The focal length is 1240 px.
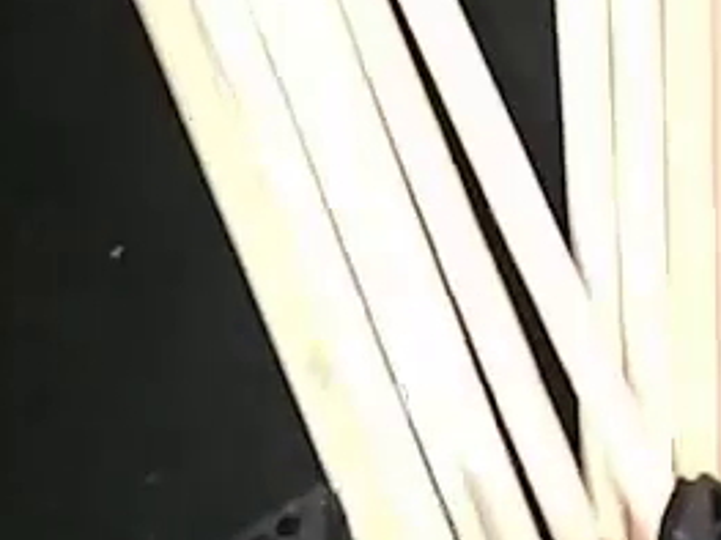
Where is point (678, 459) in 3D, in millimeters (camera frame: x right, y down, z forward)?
(39, 23, 148)

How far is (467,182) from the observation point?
144 mm

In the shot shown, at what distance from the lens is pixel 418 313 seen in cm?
14.4

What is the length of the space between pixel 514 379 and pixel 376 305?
0.02m

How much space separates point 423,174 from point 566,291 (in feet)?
0.07

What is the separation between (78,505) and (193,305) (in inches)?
1.17

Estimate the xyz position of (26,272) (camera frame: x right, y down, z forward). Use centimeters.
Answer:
(-3.9, 0.0, 14.9)

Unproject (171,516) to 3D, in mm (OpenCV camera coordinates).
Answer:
(-23, 31, 154)

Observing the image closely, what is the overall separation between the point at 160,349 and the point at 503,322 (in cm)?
4.1

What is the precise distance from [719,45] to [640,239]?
23 mm

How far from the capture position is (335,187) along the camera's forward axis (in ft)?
0.47

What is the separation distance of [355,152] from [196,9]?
0.075 ft

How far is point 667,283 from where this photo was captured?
5.67 inches

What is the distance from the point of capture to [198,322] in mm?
149

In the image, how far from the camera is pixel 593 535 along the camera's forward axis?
147mm

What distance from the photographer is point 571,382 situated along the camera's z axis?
5.77 inches

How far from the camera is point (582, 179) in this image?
14.2 cm

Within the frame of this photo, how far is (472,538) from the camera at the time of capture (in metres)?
0.15
